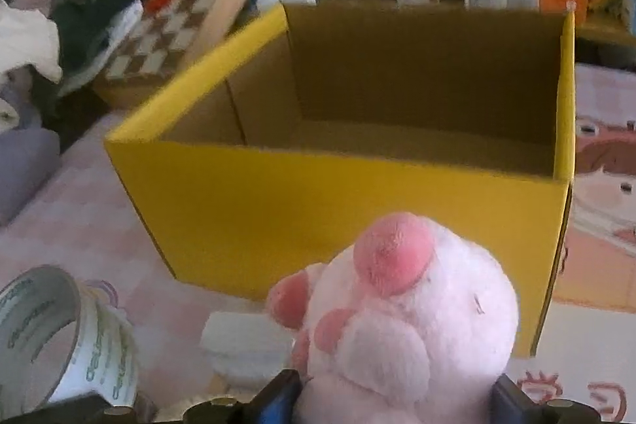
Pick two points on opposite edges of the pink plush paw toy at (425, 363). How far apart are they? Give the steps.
Real span ≈ 5.6 cm
Edges: (297, 368), (507, 360)
Apparent span = √((507 - 297)² + (368 - 360)²) = 210 px
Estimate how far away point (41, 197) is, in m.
0.418
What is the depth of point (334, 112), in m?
0.429
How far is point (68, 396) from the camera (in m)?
0.147
